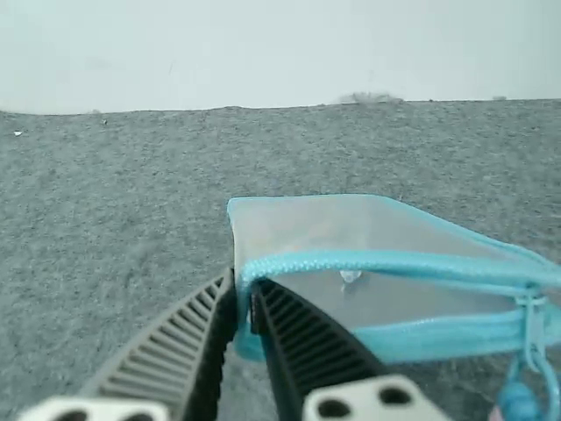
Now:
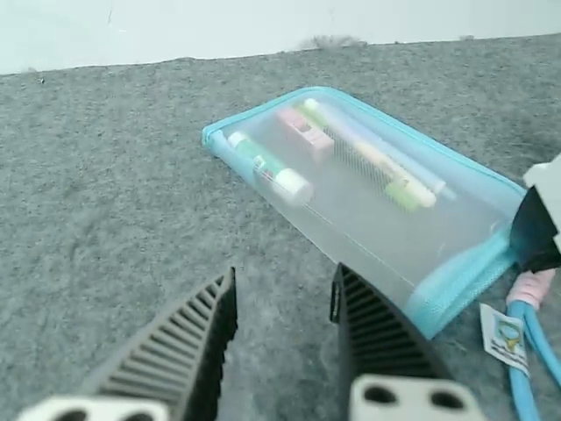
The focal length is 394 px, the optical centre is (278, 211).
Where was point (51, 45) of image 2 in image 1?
[115, 90]
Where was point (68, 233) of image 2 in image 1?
[124, 263]
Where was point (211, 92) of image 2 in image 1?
[256, 139]
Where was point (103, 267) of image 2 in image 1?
[154, 297]
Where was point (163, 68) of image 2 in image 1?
[213, 115]
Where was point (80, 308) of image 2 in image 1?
[132, 333]
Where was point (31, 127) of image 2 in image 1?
[93, 164]
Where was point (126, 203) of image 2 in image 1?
[176, 238]
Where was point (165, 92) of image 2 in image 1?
[214, 137]
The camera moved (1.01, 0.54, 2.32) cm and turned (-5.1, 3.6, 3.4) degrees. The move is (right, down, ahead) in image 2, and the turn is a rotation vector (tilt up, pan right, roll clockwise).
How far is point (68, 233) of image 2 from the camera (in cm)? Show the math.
In image 1: (124, 263)
Lens distortion: small
With the camera's turn undone = (124, 263) rotated by (5.1, -3.6, -3.4) degrees = (99, 238)
Disparity in x = 99 − 68 = 31 px
Pixels from centre = 99 − 278 = -179 px
Depth = (focal length × move right − pixels from centre × move ahead) / disparity = (394 × 1.01 − (-179) × 2.32) / 31 = (397.94 − (-415.28)) / 31 = 813.22 / 31 = 26.2 cm
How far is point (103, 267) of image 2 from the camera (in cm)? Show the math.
In image 1: (154, 297)
Lens distortion: small
With the camera's turn undone = (154, 297) rotated by (5.1, -3.6, -3.4) degrees = (133, 270)
Disparity in x = 133 − 103 = 30 px
Pixels from centre = 133 − 278 = -145 px
Depth = (focal length × move right − pixels from centre × move ahead) / disparity = (394 × 1.01 − (-145) × 2.32) / 30 = (397.94 − (-336.4)) / 30 = 734.34 / 30 = 24.5 cm
